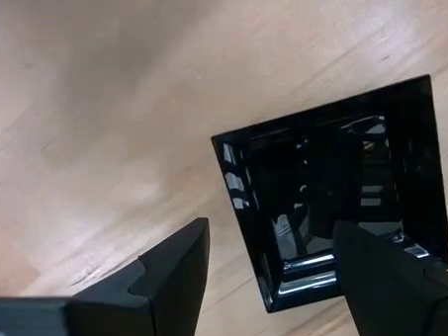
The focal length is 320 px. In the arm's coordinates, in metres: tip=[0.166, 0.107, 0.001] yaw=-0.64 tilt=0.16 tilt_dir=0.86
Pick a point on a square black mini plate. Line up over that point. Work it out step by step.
Square black mini plate: at (335, 188)
Going straight down, the gripper lands at: (276, 232)
Gap right in the picture ≈ 0.019 m
Gap up in the picture ≈ 0.016 m
Picture right, in the arm's axes = (cos(yaw), sin(yaw)) = (cos(-0.64), sin(-0.64)) = (0.802, -0.597)
Picture up, in the arm's axes = (-sin(yaw), cos(yaw)) = (0.597, 0.802)
Move = gap right × picture right + gap up × picture up = 0.019 × (0.802, -0.597) + 0.016 × (0.597, 0.802) = (0.025, 0.001) m
Goal = tip + move = (0.166, 0.107) + (0.025, 0.001) = (0.191, 0.108) m
Distance to move = √(0.025² + 0.001²) = 0.025 m
Lined up before the move (within 0.02 m)? 0.025 ≥ 0.02, so no
